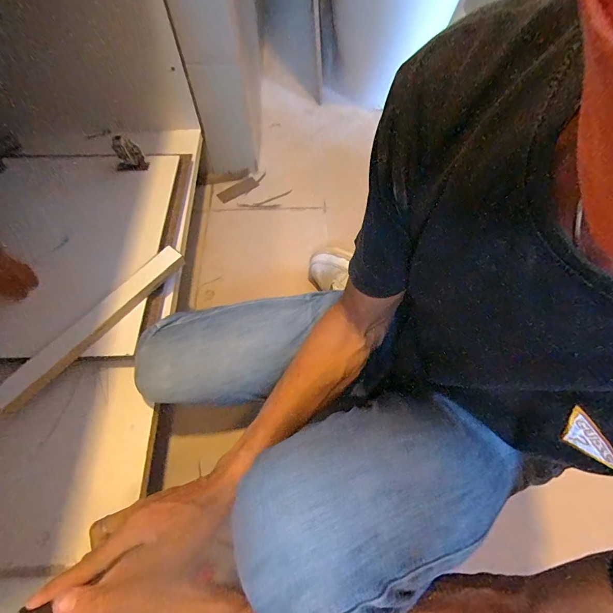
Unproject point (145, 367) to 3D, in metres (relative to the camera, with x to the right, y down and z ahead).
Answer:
(-0.214, 0.082, 0.450)

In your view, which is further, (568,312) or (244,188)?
(244,188)

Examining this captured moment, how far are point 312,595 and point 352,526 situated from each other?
41 mm

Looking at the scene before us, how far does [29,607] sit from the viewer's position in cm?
27.7

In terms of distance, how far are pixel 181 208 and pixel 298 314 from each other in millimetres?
376

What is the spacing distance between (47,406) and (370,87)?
1.151 m

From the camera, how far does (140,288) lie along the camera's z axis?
1.747 feet

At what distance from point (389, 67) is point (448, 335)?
3.547 feet

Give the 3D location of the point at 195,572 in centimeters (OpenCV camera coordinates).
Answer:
(-9.7, 23.2, 29.5)

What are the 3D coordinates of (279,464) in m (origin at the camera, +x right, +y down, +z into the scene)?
(-0.017, 0.100, 0.215)

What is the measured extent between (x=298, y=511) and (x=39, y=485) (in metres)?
0.477

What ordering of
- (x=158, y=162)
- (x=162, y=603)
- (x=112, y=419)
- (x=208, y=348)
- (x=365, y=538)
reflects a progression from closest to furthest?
1. (x=365, y=538)
2. (x=162, y=603)
3. (x=208, y=348)
4. (x=112, y=419)
5. (x=158, y=162)

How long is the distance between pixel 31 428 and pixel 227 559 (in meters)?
0.379

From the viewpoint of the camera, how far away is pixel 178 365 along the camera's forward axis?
436mm

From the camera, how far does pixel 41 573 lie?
424mm

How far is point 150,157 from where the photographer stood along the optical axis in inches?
27.54

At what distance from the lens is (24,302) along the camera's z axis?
581 mm

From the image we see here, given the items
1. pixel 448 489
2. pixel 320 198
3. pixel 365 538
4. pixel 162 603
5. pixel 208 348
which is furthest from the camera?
pixel 320 198

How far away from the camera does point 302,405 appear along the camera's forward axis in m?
0.381

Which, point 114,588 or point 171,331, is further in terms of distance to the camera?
point 171,331

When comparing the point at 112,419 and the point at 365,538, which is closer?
the point at 365,538

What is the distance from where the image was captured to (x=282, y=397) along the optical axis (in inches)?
15.22

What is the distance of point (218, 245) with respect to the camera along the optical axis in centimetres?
81.9
